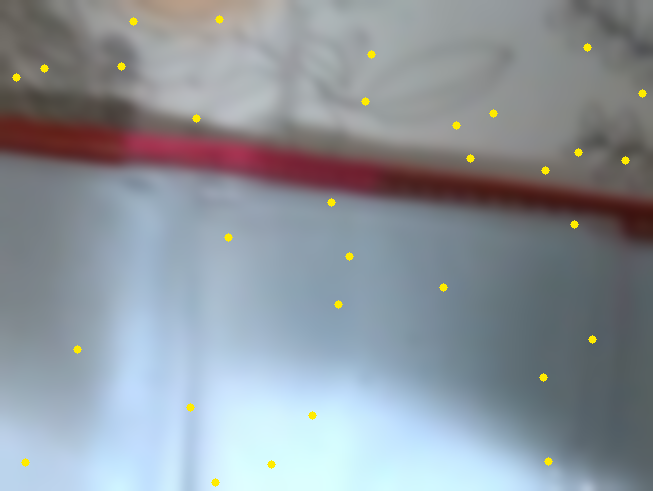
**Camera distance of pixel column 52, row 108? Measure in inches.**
6.0

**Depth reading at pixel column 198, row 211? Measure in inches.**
5.2

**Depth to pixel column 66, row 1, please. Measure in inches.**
5.8

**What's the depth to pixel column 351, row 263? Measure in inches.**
4.8

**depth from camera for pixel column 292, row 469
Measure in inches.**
5.1

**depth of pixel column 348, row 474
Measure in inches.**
5.0

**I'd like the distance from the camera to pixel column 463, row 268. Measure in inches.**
4.6

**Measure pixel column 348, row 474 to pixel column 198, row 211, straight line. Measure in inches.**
1.8

